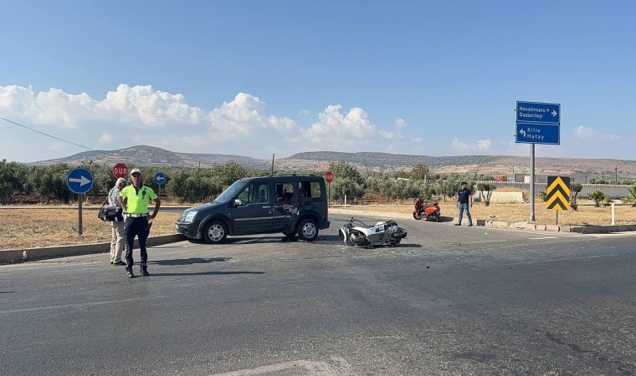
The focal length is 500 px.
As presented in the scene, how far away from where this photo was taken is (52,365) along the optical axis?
15.2 feet

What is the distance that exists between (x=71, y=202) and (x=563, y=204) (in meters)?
37.9

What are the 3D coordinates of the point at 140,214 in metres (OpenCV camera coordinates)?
(-3.21, 0.48, 9.09)

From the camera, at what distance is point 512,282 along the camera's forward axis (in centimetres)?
860

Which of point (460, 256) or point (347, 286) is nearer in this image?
point (347, 286)

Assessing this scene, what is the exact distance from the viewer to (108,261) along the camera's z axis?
10914 mm

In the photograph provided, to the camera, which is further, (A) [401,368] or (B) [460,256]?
(B) [460,256]

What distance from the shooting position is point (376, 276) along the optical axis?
904 centimetres

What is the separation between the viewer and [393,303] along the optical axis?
22.8 ft

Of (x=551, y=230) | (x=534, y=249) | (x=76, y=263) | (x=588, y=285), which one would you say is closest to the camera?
(x=588, y=285)

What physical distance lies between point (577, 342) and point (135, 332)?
189 inches

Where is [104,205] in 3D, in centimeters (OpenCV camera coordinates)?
(-445, 37, 1048)

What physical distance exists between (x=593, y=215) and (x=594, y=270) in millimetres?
17585

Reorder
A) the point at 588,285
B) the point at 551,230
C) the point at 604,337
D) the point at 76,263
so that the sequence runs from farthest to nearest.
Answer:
1. the point at 551,230
2. the point at 76,263
3. the point at 588,285
4. the point at 604,337

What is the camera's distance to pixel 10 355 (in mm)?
4875

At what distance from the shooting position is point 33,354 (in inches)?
193

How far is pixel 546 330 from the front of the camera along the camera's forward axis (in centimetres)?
580

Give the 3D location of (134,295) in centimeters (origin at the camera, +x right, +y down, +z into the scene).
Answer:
(-272, 159, 746)

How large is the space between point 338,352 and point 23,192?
47.2 m

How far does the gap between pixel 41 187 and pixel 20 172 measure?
2.87m

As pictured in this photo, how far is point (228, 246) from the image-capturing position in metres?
13.3

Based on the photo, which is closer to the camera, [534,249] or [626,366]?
[626,366]

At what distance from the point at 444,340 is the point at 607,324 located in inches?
88.8
